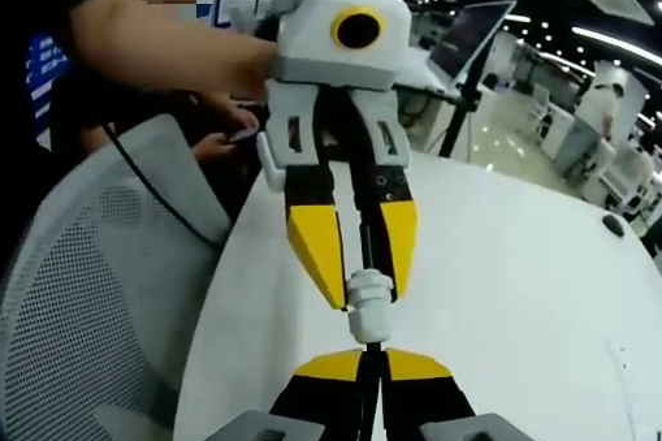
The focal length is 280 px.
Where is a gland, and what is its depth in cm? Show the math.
Position in the image: (371, 290)
Edge pixels: (347, 306), (390, 306)
Size in pixels = 390 - 347 = 43 px
Actual size ≈ 1.8 cm
Distance from the camera = focal length × actual size / size in pixels = 280 × 1.8 / 43 = 11.7 cm
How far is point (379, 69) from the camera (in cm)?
15.1
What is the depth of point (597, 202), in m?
2.47
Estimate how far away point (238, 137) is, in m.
0.77
